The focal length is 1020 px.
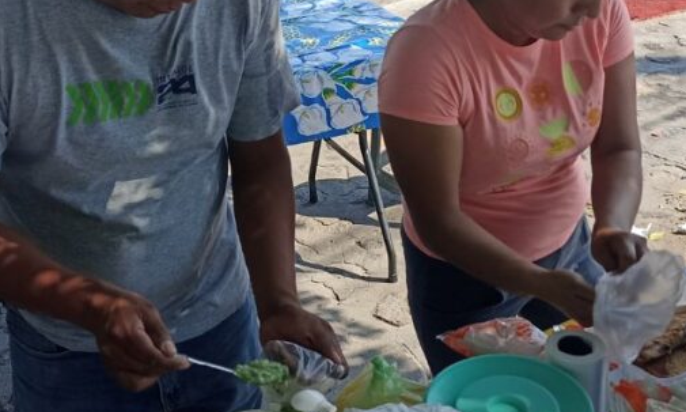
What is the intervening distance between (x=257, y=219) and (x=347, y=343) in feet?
6.29

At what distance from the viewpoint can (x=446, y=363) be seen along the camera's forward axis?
6.81 feet

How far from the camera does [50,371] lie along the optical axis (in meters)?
1.75

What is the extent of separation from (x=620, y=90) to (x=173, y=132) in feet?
3.20

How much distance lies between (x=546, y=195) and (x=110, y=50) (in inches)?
38.2

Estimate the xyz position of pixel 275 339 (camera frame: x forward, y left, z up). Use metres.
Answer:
(1.71, 0.11, -0.22)

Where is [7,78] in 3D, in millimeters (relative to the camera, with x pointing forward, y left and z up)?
(1449, 480, 183)

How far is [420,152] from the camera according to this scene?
6.13 ft

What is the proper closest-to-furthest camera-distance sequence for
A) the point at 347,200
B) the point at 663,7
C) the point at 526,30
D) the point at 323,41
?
the point at 526,30 → the point at 323,41 → the point at 347,200 → the point at 663,7

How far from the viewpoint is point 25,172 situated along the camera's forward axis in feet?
5.14

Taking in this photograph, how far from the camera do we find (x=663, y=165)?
4.92 metres

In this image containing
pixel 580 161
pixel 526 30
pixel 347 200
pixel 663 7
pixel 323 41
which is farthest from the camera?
pixel 663 7

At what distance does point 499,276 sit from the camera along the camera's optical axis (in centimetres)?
186

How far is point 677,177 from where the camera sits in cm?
480

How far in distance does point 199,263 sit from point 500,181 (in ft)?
2.03

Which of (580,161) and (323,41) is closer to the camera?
(580,161)

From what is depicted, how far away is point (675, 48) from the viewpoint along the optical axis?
6517 mm

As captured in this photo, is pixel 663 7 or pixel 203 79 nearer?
pixel 203 79

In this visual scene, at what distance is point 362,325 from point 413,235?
1.78 metres

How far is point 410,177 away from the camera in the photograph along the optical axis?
6.26 ft

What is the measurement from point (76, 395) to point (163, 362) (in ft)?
1.20

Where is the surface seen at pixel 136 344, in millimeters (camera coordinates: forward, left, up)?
(1476, 297, -199)

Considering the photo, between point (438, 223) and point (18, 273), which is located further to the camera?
point (438, 223)
